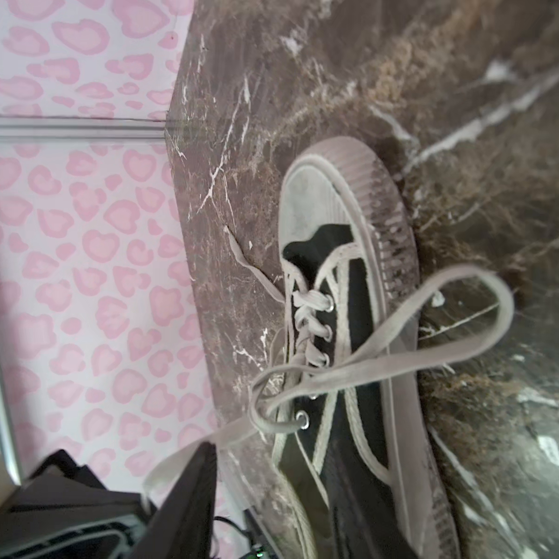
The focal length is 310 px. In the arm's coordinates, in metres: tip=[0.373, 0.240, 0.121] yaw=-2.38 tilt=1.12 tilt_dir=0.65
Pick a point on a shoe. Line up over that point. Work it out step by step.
Shoe: at (344, 398)
Where the gripper would land: (486, 360)
Error right in the picture ≈ -0.030 m
Error up in the picture ≈ -0.023 m
Picture right, in the arm's axes = (cos(yaw), sin(yaw)) = (cos(-2.38), sin(-2.38)) = (-0.724, -0.690)
Picture up, in the arm's axes = (-sin(yaw), cos(yaw)) = (0.690, -0.724)
Move = error right * picture right + error up * picture up = -0.030 * (-0.724, -0.690) + (-0.023) * (0.690, -0.724) = (0.006, 0.037) m
New position = tip + move = (0.373, 0.240) + (0.006, 0.037) = (0.379, 0.277) m
Length of the move = sqrt(0.006^2 + 0.037^2) = 0.037 m
Lined up before the move (within 0.02 m)? 0.037 >= 0.02, so no
